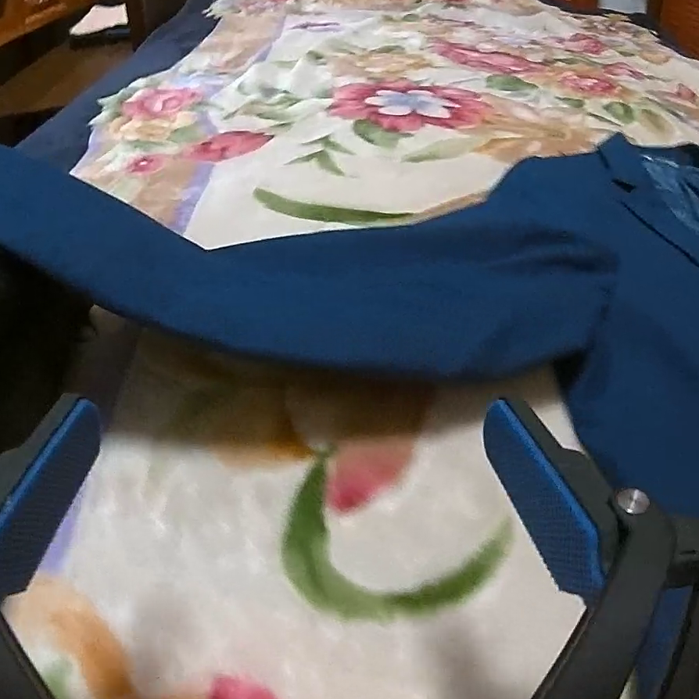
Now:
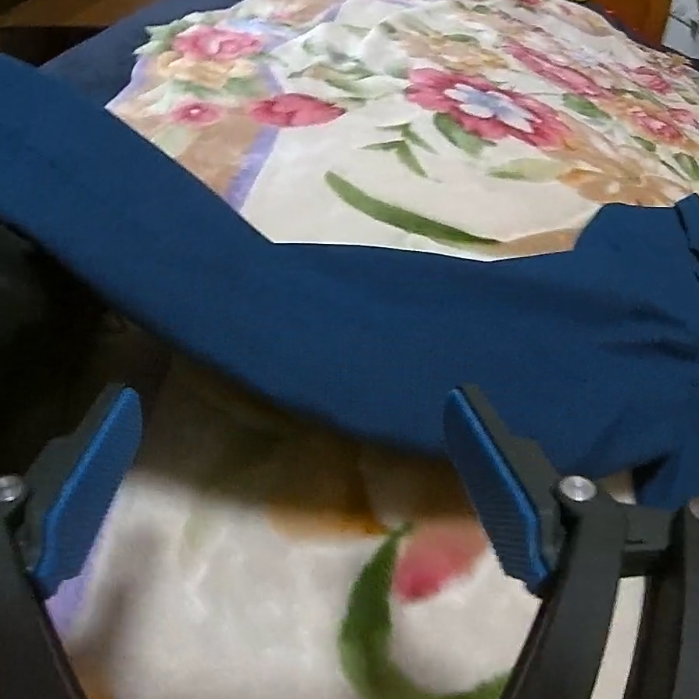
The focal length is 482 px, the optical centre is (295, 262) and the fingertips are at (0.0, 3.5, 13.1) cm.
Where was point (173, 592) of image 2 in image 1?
[140, 519]
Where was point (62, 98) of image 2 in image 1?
[35, 168]
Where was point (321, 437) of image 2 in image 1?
[253, 386]
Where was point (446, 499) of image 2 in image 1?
[366, 420]
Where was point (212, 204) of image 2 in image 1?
[160, 232]
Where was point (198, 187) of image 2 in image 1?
[149, 221]
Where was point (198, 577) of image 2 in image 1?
[160, 505]
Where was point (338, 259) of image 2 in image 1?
[261, 251]
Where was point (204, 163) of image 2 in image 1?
[152, 202]
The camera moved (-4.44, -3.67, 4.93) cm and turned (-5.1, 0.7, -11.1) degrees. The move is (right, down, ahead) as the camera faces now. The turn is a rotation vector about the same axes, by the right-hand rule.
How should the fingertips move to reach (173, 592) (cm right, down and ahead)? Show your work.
Match in image 1: (140, 519)
Lens distortion: too large to triangulate
Estimated depth ≈ 13.7 cm
Right of the camera ≈ -4.3 cm
Down from the camera ≈ 11.7 cm
Offset = (right, down, depth) − fingertips = (-4.3, 11.7, 13.7) − (0.0, 3.5, 13.1) = (-4.3, 8.2, 0.6) cm
Between the fingers? no
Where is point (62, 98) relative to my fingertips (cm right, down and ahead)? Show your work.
Match in image 1: (35, 168)
Lens distortion: too large to triangulate
Estimated depth ≈ 14.5 cm
Right of the camera ≈ -8.0 cm
Down from the camera ≈ -5.7 cm
Offset = (right, down, depth) − fingertips = (-8.0, -5.7, 14.5) − (0.0, 3.5, 13.1) = (-8.0, -9.2, 1.4) cm
Between the fingers? no
